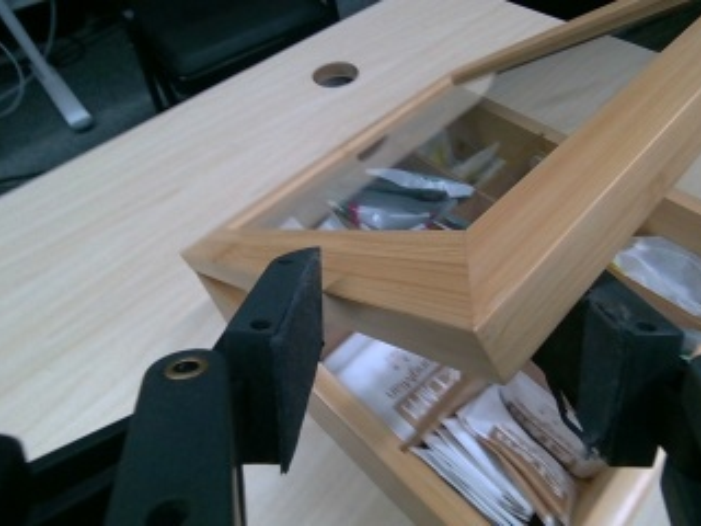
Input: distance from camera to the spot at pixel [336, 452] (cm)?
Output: About 27.0 cm.
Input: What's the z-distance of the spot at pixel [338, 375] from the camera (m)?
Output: About 0.241 m.
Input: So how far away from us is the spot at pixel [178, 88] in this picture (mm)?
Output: About 1005 mm.
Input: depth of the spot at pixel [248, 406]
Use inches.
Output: About 3.0 in.
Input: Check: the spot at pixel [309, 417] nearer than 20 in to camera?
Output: Yep.
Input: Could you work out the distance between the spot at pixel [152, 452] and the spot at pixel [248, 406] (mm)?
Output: About 21 mm.
